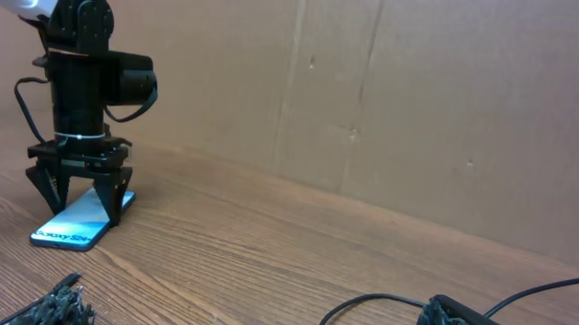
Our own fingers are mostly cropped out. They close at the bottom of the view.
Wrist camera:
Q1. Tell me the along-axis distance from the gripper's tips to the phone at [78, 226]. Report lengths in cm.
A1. 30.4 cm

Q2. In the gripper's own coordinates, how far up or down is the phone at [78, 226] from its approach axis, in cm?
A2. down: 15.8 cm

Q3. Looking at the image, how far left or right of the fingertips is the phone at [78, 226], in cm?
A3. left: 24.1 cm

